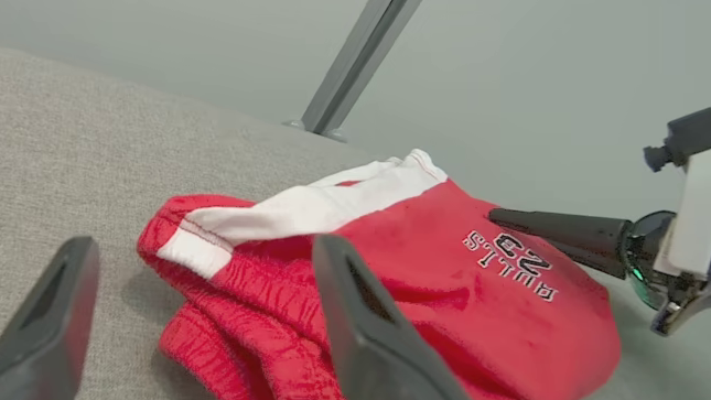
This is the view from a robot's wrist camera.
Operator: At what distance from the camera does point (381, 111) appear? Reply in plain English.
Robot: The depth of point (381, 111) is 82.4 centimetres.
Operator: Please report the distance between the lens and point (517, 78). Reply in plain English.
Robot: Point (517, 78) appears at a camera distance of 86.1 centimetres.
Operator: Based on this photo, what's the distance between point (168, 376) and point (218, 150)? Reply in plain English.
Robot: The estimated distance from point (218, 150) to point (168, 376) is 18.2 centimetres.
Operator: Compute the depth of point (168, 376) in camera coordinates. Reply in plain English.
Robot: The estimated depth of point (168, 376) from the camera is 19.1 centimetres.
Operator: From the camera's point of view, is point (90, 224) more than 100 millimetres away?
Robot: Yes.
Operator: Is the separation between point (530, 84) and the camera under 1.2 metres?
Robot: Yes.
